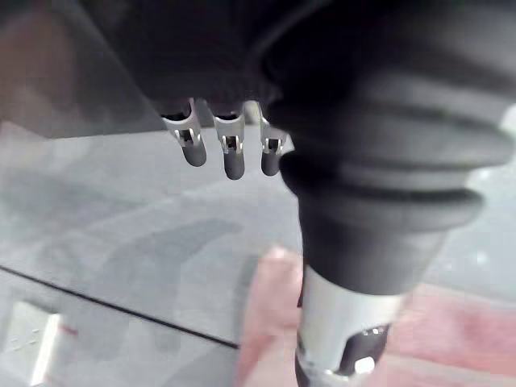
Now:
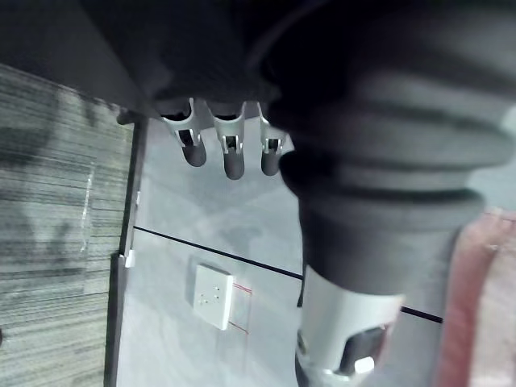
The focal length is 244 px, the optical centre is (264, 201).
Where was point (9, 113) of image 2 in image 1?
out of view
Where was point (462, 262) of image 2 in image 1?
[274, 293]
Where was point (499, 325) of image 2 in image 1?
hidden
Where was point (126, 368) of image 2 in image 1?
out of view
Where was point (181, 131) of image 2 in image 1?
on the gripper
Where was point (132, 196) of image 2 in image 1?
out of view
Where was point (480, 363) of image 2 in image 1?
out of view
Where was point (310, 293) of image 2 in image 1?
on the gripper
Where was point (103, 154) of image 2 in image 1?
out of view
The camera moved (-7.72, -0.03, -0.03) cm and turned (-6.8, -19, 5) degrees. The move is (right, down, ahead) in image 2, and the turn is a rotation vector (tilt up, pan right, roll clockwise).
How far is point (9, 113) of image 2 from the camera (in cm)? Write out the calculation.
In image 1: out of view, so can't triangulate
Depth by eye ~ 43.2 cm
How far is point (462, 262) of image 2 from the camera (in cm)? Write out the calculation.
In image 1: (274, 293)
Lens distortion: small
Without the rotation = (274, 293) rotated by (6.8, 19, -5) degrees = (365, 262)
Parallax in x = 365 - 462 = -97 px
Pixels from centre = 365 - 264 = 101 px
Depth = (focal length * move right - pixels from centre * move ahead) / parallax = (244 * (-7.72) - 101 * (-0.03)) / (-97) = (-1883.68 - (-3.03)) / (-97) = -1880.65 / (-97) = 19.4 cm
